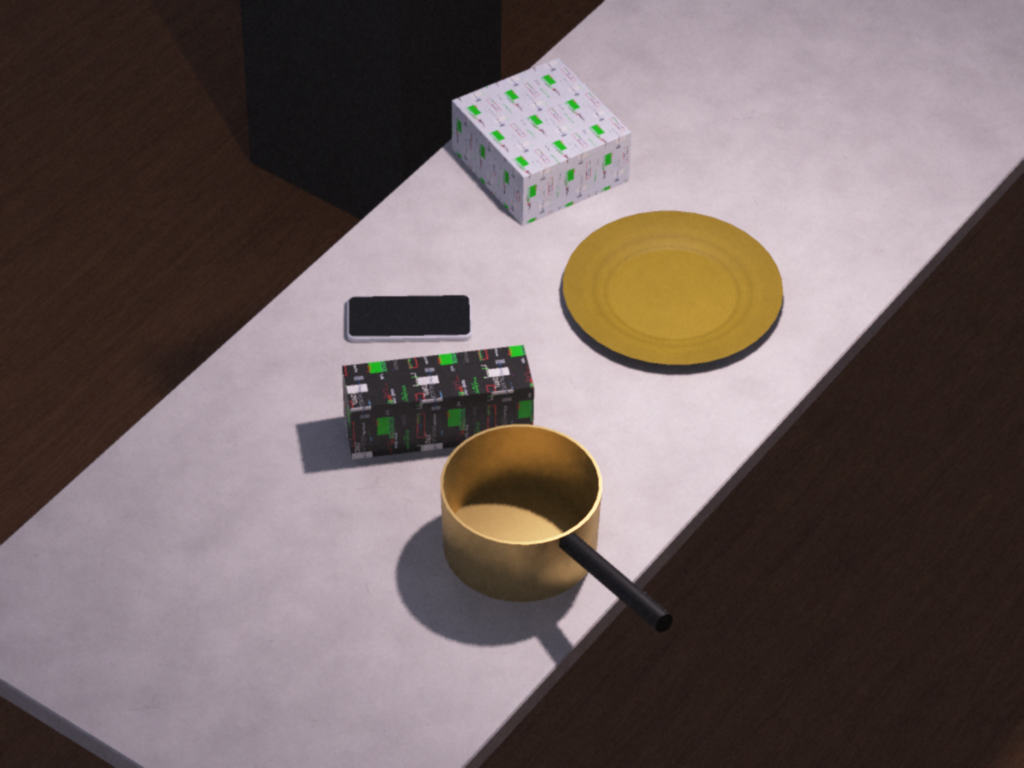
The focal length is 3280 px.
**How far off is the plate seen at column 672, row 287 from whoever took this picture?**
Around 3.77 m.

**How far off is the phone seen at column 409, row 318 from whoever took this picture?**
Around 3.72 m.

**How far off is the box seen at column 434, row 399 from whoever took this picture?**
Around 3.53 m.

**How far off is the spot at column 424, row 58 from whoever took this picture?**
Around 4.98 m.

**How far off is the spot at column 361, row 311 from whoever took this picture?**
Around 3.73 m.

